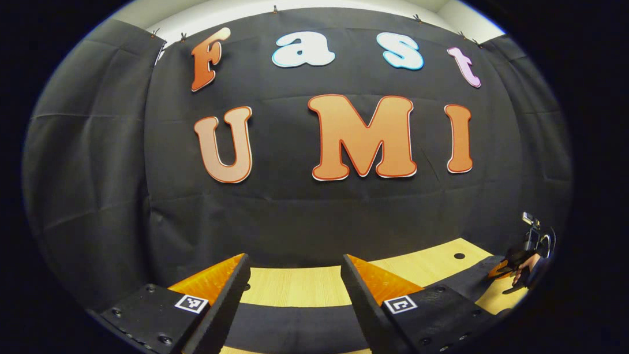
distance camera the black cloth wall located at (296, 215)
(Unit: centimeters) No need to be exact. Estimated at 63 cm.
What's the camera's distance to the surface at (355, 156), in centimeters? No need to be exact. 58 cm, roughly.
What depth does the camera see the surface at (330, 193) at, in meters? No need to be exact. It's 0.62 m away.
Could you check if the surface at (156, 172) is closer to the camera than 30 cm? No
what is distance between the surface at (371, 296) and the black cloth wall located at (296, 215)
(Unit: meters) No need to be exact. roughly 0.57 m
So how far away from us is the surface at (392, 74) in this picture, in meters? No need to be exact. Roughly 0.54 m.
